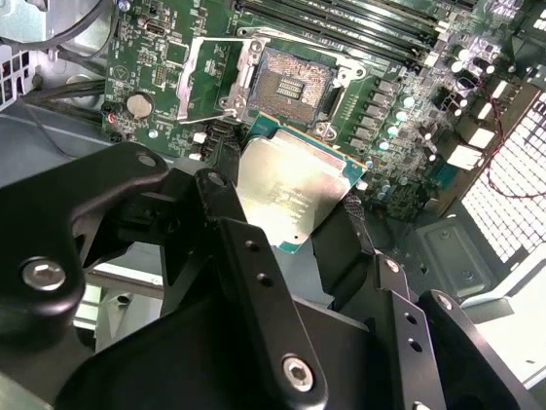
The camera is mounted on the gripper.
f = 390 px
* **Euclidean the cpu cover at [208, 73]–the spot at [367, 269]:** 9.1 inches
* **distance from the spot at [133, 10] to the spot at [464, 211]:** 11.9 inches
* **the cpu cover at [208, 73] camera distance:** 11.9 inches
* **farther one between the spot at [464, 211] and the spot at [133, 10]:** the spot at [464, 211]
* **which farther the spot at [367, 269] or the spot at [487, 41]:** the spot at [487, 41]
